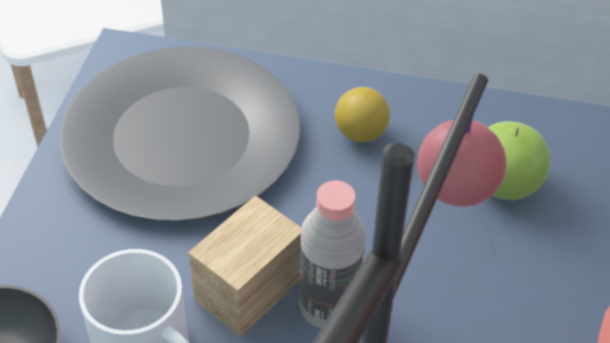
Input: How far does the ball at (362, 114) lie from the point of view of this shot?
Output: 98.6 centimetres
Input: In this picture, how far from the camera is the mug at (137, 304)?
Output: 87.6 centimetres
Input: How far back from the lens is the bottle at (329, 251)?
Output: 79.4 centimetres
